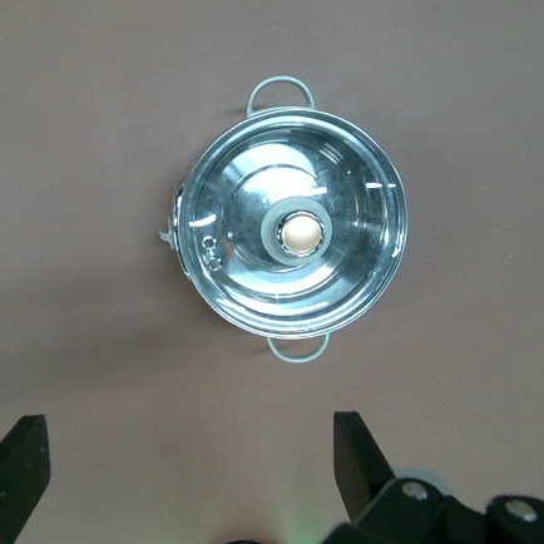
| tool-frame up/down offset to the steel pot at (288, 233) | up: 4 cm |
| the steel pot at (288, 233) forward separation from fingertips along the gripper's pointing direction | 30 cm |
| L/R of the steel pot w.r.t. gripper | right |
